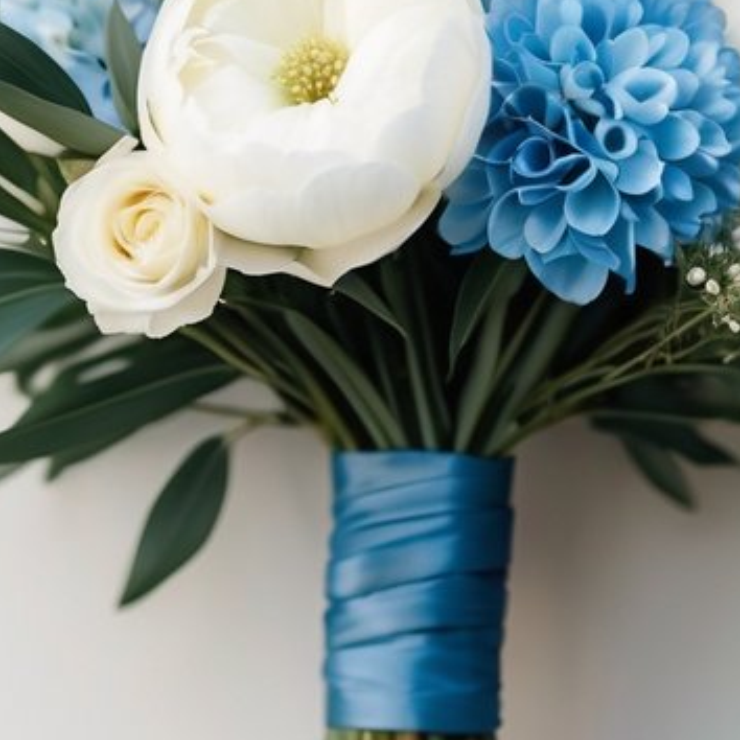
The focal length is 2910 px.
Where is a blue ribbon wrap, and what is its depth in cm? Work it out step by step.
Position in the image: (417, 592)
Endpoints: (412, 728), (425, 450)
Size in pixels = √((425 - 412)² + (728 - 450)²) = 278 px
True size ≈ 7.3 cm
Distance = focal length × true size / size in pixels = 2910 × 7.3 / 278 = 76.4 cm
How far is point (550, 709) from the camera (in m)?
0.831
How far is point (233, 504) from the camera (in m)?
0.847
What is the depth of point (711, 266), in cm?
71.2
